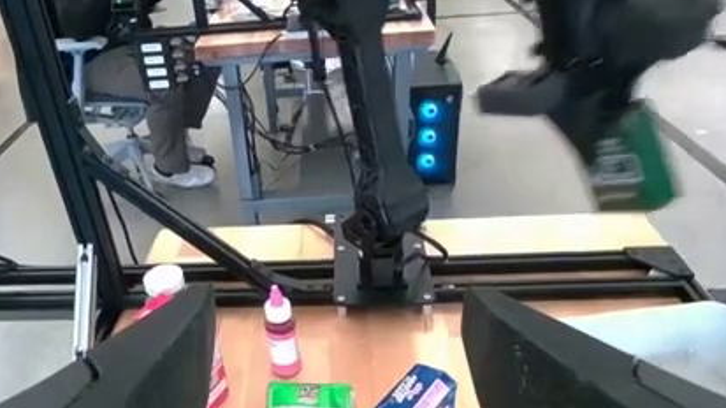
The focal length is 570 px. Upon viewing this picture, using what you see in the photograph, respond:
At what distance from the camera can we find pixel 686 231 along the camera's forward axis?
2.336 m

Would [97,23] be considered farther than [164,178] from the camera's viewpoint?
No

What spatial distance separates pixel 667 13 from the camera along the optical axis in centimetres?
38.7

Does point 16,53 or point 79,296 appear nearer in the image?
point 16,53

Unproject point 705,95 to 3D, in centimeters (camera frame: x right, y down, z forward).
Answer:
(187.6, -59.6, 341.6)

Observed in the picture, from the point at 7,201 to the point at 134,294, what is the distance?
234.5cm

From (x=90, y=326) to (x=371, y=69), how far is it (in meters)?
0.453

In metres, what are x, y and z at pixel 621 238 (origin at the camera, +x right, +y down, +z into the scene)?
(0.360, 0.049, 0.855)

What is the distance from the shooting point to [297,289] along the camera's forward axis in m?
0.735

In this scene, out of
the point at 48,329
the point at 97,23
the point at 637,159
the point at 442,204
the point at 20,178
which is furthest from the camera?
the point at 20,178

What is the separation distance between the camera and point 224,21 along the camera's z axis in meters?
1.977

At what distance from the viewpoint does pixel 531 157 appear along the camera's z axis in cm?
287.1

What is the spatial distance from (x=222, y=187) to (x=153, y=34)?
2.751ft

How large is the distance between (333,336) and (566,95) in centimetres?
40.8

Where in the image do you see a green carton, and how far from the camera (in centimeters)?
(631, 164), 44.8 centimeters

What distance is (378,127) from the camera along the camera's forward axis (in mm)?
647

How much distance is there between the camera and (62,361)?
175.2cm

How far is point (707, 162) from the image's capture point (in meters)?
2.794
